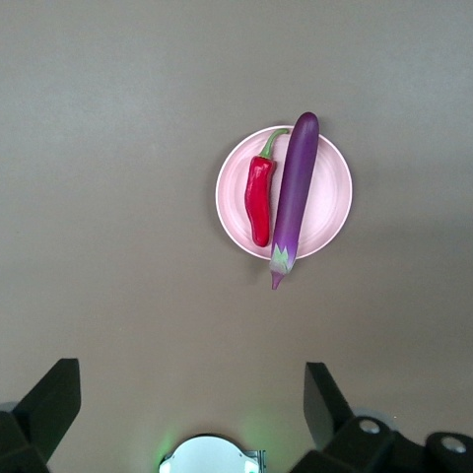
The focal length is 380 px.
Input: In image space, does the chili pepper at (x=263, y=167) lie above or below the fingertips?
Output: Above
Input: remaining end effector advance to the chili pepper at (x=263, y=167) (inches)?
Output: 15.0 inches
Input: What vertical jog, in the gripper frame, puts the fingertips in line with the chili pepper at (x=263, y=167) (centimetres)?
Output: 13.2 centimetres up
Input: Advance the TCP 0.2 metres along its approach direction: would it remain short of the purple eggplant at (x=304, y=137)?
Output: Yes
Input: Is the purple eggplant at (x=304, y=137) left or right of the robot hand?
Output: Right
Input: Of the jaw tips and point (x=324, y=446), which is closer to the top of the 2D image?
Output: The jaw tips
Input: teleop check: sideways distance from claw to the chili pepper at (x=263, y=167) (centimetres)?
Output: 7.5 centimetres right
